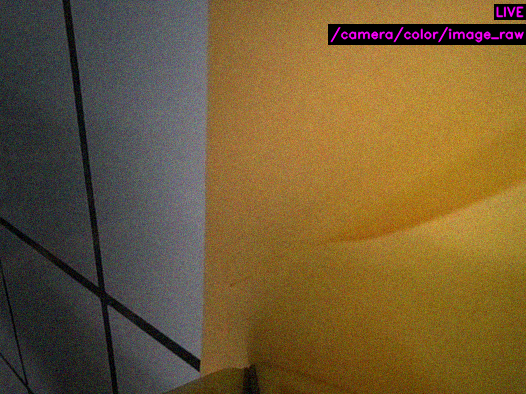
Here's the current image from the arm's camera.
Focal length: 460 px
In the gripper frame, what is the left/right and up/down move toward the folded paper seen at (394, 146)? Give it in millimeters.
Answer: Right: 18 millimetres, up: 54 millimetres.
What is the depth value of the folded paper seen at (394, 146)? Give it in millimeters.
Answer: About 60 millimetres.
